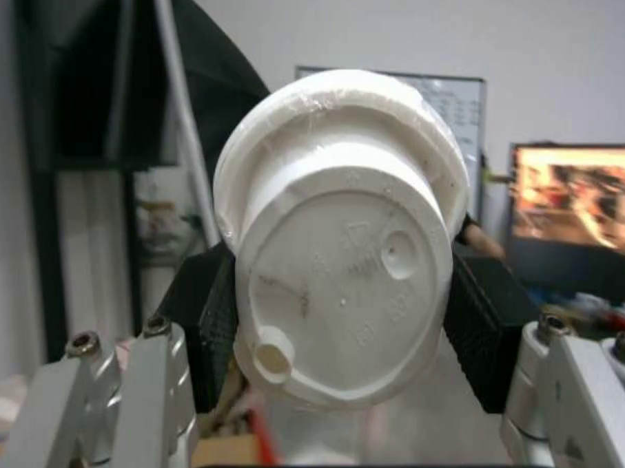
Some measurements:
deeper of the spot at x=396, y=30 and the spot at x=590, y=282	The spot at x=396, y=30.
the spot at x=127, y=319 observed depth	114.4 centimeters.
lens-to-spot at x=404, y=31 distance	234.4 centimeters.
the spot at x=58, y=17 z-depth	66.7 centimeters.
